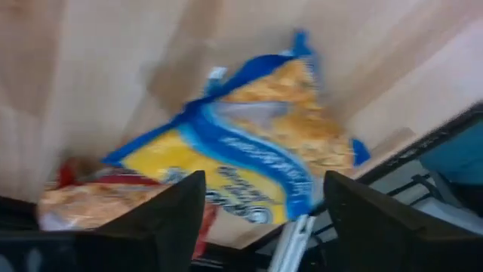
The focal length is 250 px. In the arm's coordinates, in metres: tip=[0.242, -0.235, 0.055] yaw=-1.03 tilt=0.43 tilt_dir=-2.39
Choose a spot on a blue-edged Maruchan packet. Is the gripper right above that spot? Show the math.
Blue-edged Maruchan packet: pixel (255, 134)
Going straight down, the gripper lands at: (259, 144)
Error right in the picture ≈ -0.002 m
Error up in the picture ≈ 0.006 m
Picture right, in the arm's axes = (cos(yaw), sin(yaw)) = (cos(-1.03), sin(-1.03)) = (0.515, -0.857)
Picture up, in the arm's axes = (-sin(yaw), cos(yaw)) = (0.857, 0.515)
Move = error right × picture right + error up × picture up = -0.002 × (0.515, -0.857) + 0.006 × (0.857, 0.515) = (0.004, 0.005) m
Goal = tip + move = (0.242, -0.235) + (0.004, 0.005) = (0.246, -0.230) m
Distance to move = √(0.004² + 0.005²) = 0.006 m
Lined up (within 0.02 m)? 0.006 < 0.02, so yes
